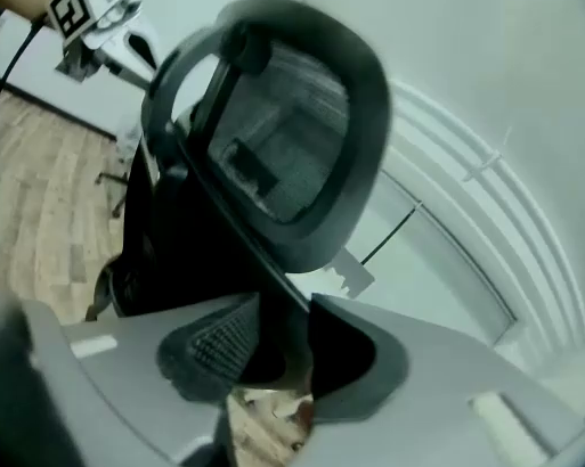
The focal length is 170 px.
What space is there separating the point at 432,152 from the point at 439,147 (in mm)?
93

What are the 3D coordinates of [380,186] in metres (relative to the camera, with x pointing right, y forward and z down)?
(0.818, 1.466, -0.424)

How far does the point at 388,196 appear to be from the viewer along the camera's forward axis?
1.441 m

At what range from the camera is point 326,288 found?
1.130 metres

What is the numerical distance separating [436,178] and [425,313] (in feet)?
3.837

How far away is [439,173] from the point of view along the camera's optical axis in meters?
1.082

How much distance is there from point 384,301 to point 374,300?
92mm

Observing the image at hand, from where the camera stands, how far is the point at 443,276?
49.19 inches

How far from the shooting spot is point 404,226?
1.385m

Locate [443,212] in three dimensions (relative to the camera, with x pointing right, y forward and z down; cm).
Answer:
(125.3, 117.4, -14.3)

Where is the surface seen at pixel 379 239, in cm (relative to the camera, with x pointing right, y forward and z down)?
(76.7, 145.2, 6.6)

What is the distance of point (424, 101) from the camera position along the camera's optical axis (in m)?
0.725

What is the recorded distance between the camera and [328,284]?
120.3cm

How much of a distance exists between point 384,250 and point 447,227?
607 millimetres

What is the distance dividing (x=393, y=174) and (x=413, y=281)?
0.963 metres

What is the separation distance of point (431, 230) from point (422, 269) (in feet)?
1.145

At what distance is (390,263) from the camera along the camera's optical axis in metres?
1.407

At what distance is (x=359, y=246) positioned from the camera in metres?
1.502
